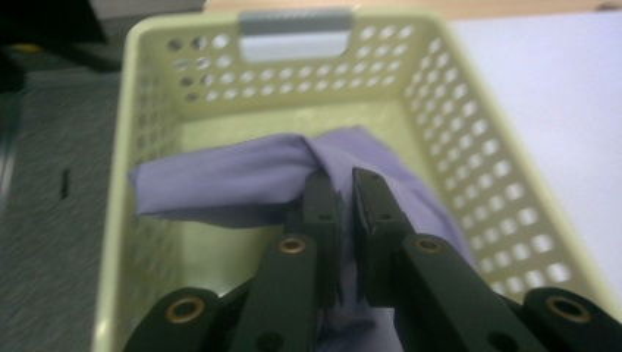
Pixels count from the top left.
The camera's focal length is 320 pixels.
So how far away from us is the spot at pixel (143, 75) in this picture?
about 18.7 cm
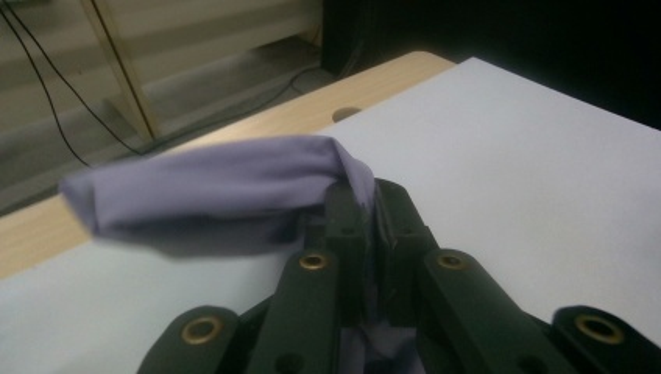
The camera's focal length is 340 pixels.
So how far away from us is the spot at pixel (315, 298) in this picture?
about 6.0 cm
